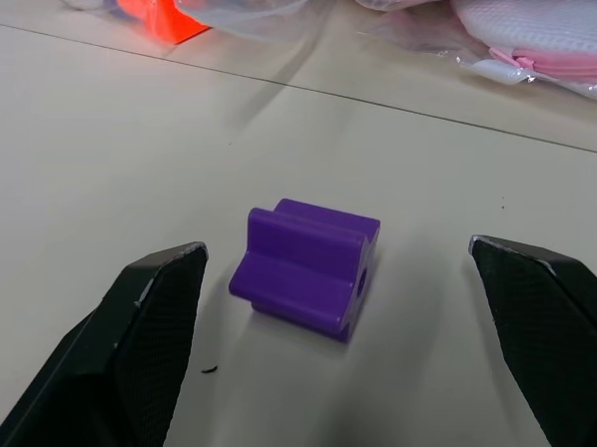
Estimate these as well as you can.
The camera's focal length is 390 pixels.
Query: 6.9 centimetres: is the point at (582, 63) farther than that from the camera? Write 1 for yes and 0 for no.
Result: 1
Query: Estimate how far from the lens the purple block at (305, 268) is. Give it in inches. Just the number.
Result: 3.8
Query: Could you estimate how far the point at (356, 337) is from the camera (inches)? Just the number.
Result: 4.0
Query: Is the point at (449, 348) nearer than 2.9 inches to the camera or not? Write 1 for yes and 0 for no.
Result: 0
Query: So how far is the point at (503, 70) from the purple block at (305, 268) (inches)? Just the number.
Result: 5.4
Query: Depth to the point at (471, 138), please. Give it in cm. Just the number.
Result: 15.9
